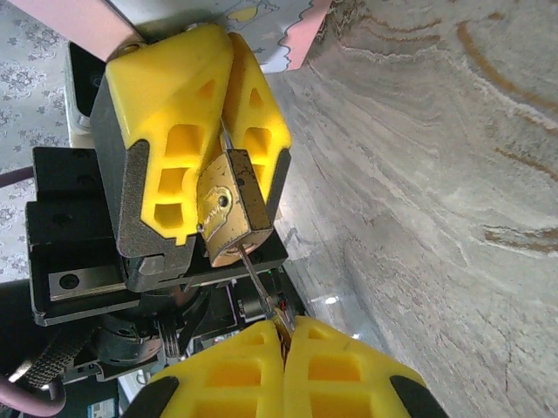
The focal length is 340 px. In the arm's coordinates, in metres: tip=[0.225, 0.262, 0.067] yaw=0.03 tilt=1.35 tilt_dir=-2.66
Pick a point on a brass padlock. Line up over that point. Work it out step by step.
Brass padlock: pixel (228, 210)
Where the gripper would land: (458, 289)
Offset right in the image ≈ -0.031 m
Offset up in the image ≈ 0.021 m
Image right, in the arm's axes = (cos(yaw), sin(yaw)) = (cos(0.03), sin(0.03)) = (1.000, 0.030)
Image up, in the arm's axes = (-sin(yaw), cos(yaw)) = (-0.030, 1.000)
Move = offset right × image right + offset up × image up = -0.031 × (1.000, 0.030) + 0.021 × (-0.030, 1.000) = (-0.032, 0.020) m
Goal = tip + move = (0.225, 0.262) + (-0.032, 0.020) = (0.193, 0.282) m
Length of the move = √((-0.032)² + 0.020²) = 0.038 m
Lined up before moving (within 0.02 m)? 0.038 ≥ 0.02, so no
